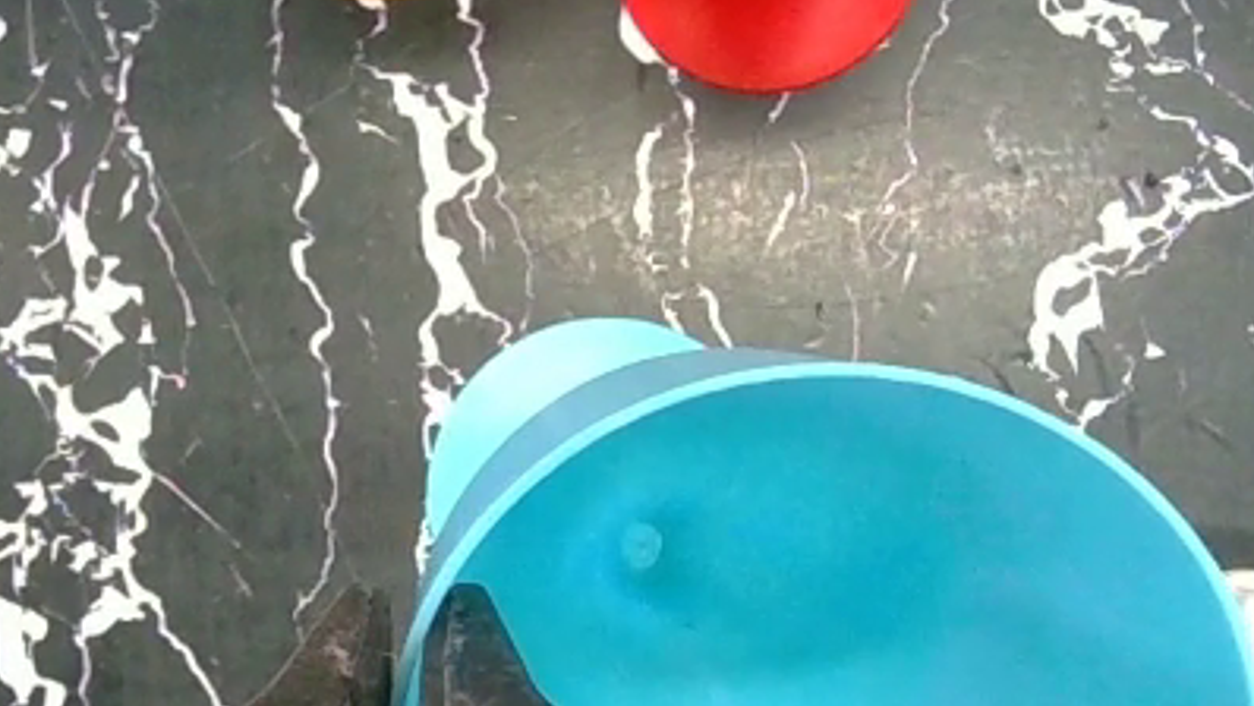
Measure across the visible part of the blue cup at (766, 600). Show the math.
Physical size ~ 7.3 cm
Opposite edges: (406, 641), (1204, 551)
Size in pixels = sqrt((1204 - 406)**2 + (641 - 551)**2) = 803 px
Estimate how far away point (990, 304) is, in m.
0.330
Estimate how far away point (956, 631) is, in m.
0.158
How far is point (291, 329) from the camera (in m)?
0.363
